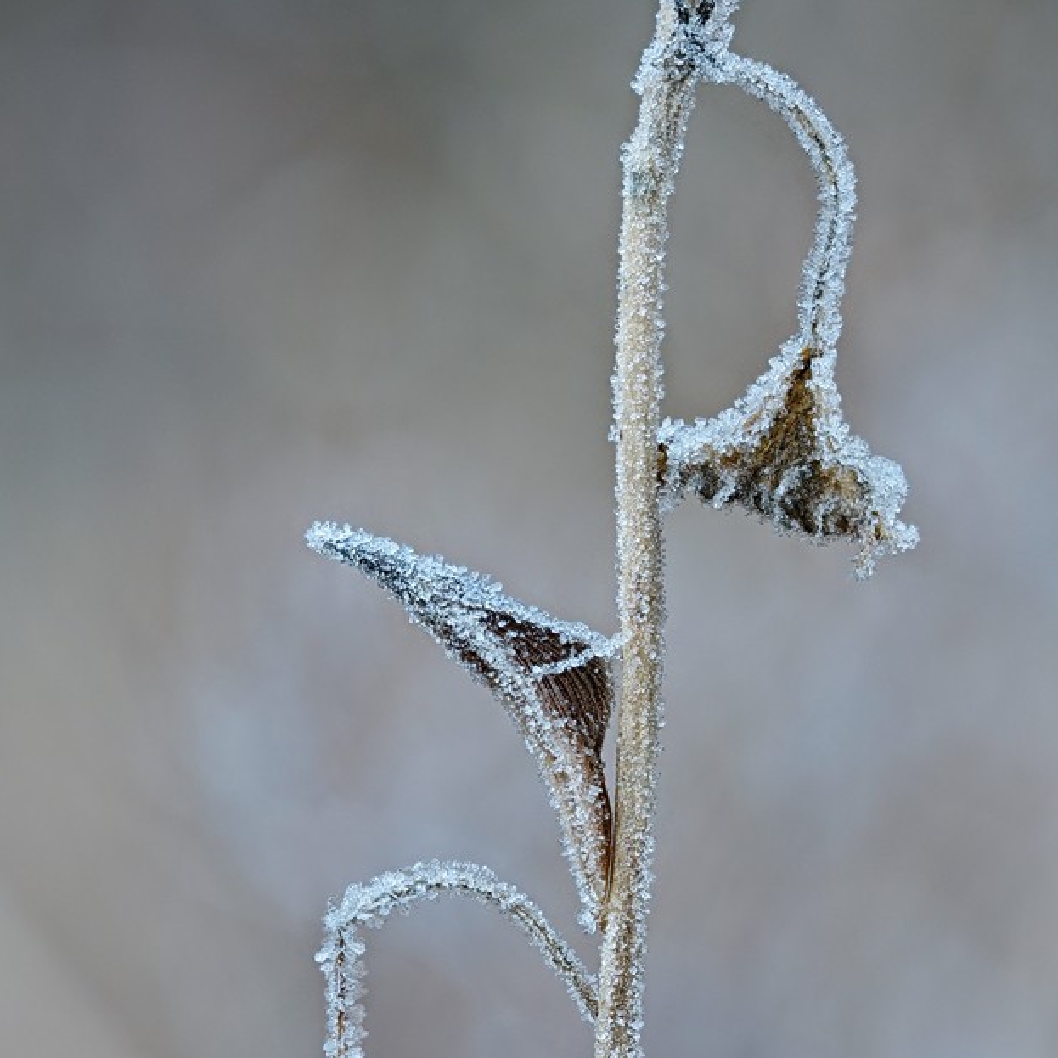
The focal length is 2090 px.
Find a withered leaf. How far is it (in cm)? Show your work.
Position in the image: (518, 676)
Opposite edges: (332, 523), (610, 860)
Apparent size = sqrt((610 - 332)^2 + (860 - 523)^2) = 437 px
Actual size: about 2.9 cm
Depth = focal length * actual size / apparent size = 2090 * 2.9 / 437 = 13.9 cm
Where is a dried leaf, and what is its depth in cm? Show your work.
Position in the image: (797, 388)
Opposite edges: (787, 77), (797, 530)
Apparent size = sqrt((797 - 787)^2 + (530 - 77)^2) = 453 px
Actual size: about 3.0 cm
Depth = focal length * actual size / apparent size = 2090 * 3.0 / 453 = 13.8 cm
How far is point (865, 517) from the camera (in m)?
0.139
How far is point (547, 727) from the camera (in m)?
0.139
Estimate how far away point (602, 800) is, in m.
0.139
